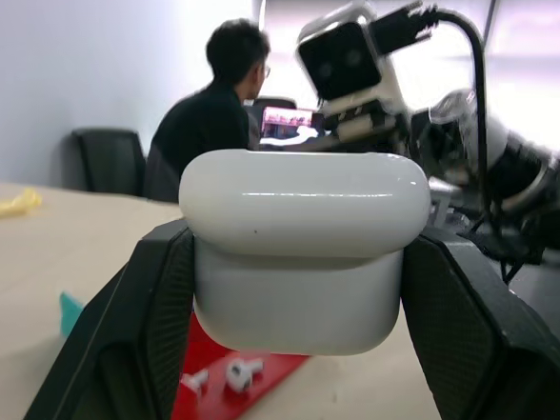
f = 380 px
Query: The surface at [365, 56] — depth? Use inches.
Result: Estimated at 8.1 in.
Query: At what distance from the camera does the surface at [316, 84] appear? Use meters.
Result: Its depth is about 0.223 m.
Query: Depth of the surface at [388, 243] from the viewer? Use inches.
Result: 3.1 in or so.
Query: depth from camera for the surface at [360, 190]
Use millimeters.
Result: 75 mm or so.
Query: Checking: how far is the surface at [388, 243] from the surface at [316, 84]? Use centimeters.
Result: About 16.5 cm apart.
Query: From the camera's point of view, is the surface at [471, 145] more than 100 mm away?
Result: Yes
